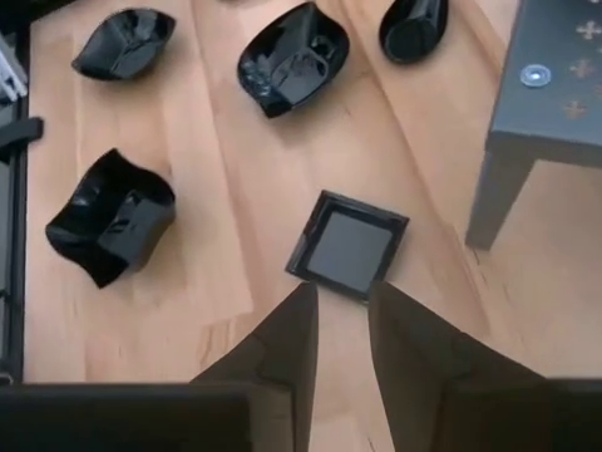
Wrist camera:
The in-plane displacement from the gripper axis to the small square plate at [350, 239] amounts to 2 centimetres right and 5 centimetres down.
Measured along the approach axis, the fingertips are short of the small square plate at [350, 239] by 16 centimetres.
